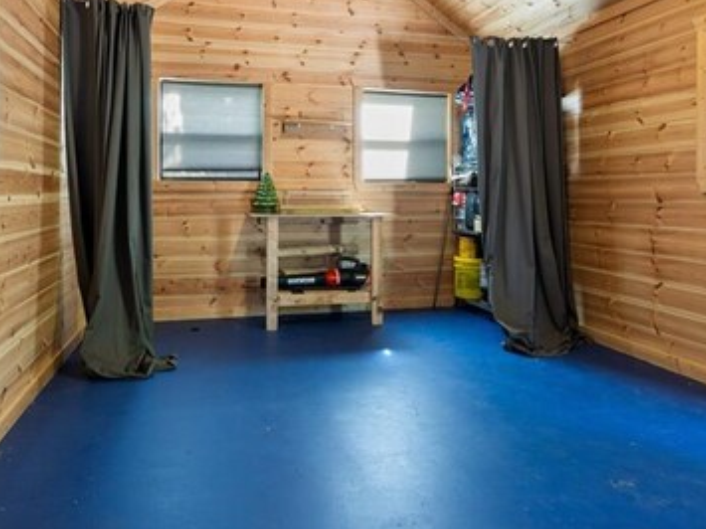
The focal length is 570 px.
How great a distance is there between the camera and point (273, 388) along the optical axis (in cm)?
316

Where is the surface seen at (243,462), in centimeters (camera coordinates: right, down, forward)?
(-44, 77, 234)

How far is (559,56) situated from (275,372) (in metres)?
3.05

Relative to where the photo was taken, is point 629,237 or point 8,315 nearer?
point 8,315

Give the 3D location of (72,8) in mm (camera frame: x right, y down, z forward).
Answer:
(-1649, -1502, 3165)

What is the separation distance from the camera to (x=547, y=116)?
3967 millimetres

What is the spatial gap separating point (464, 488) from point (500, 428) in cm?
59

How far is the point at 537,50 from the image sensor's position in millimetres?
3955

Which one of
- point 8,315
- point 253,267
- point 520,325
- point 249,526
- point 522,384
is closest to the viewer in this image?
point 249,526

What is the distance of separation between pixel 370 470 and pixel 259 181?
9.70 feet

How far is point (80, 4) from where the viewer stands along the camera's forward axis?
3.18 metres

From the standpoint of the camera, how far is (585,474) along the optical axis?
2.28 metres

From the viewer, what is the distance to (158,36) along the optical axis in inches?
173

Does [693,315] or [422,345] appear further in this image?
[422,345]

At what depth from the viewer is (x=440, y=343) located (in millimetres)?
4127

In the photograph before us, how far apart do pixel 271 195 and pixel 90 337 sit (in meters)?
1.77

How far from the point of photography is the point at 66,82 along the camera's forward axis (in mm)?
3161

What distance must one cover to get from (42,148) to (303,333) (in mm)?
2177

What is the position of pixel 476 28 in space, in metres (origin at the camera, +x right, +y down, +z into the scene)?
(1.08, -2.08, 4.83)

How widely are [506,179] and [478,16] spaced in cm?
167

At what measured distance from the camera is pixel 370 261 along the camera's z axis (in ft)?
15.2

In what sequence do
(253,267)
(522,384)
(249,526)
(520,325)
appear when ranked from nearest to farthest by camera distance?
(249,526) → (522,384) → (520,325) → (253,267)

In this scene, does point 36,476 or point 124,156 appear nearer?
point 36,476
